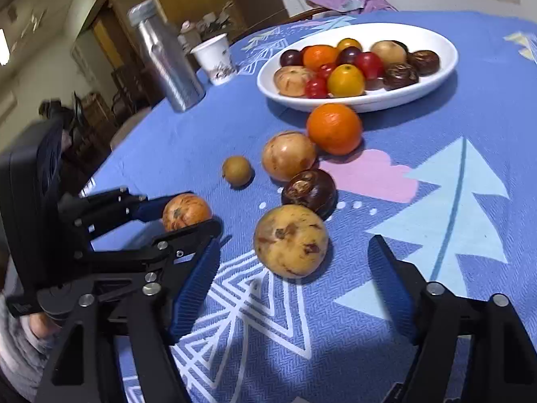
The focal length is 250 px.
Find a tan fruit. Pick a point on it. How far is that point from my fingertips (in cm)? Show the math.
Where the fingertips would meet: at (297, 243), depth ≈ 12.9 cm
Tan fruit: at (290, 237), depth ≈ 13.2 cm
Forward = object depth - fingertip depth = 13.2 - 12.9 = 0.3 cm
Right of the fingertips ≈ -0.4 cm
Down from the fingertips ≈ -0.3 cm
Total distance = √(forward² + right² + down²) = √(0.3² + (-0.4)² + (-0.3)²) = 0.6 cm
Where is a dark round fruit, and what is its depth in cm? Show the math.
Pixel: (312, 188)
Edges: (288, 181), (336, 200)
Span in the image = √((336 - 288)² + (200 - 181)²) = 52 px
Physical span ≈ 3.7 cm
Depth = focal length · physical span / span in the image = 250 · 3.7 / 52 = 17.8 cm
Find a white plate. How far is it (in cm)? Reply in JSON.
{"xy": [415, 37], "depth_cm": 29.0}
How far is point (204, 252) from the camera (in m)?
0.102
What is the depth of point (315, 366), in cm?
10.8
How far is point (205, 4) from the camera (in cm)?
119.7
